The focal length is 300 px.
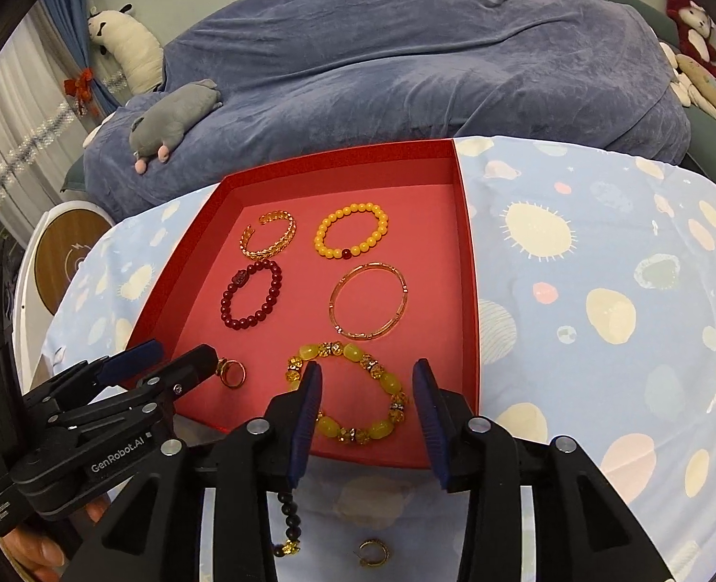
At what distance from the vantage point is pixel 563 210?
8.22 inches

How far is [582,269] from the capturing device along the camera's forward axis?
6.83 inches

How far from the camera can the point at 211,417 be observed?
0.589ft

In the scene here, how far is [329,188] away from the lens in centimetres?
28.2

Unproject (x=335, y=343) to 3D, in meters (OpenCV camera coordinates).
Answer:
(-0.014, 0.033, 0.184)

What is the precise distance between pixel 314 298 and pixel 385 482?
136mm

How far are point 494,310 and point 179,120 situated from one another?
1098 mm

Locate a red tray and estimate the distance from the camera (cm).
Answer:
(470, 281), 15.2 cm

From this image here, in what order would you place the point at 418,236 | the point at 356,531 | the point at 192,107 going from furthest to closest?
1. the point at 192,107
2. the point at 418,236
3. the point at 356,531

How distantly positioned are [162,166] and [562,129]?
1.204 metres

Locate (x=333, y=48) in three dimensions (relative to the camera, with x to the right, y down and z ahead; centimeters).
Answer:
(-9.4, -86.3, 79.2)

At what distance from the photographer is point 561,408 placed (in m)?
0.130

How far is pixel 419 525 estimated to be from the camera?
116 mm

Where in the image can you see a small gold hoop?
(374,552)

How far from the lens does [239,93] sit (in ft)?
3.140

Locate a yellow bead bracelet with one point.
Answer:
(348, 392)

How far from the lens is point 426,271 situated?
206 millimetres

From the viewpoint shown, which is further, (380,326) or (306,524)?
(380,326)

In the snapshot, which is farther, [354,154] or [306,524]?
[354,154]

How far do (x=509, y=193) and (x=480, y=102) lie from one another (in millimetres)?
514
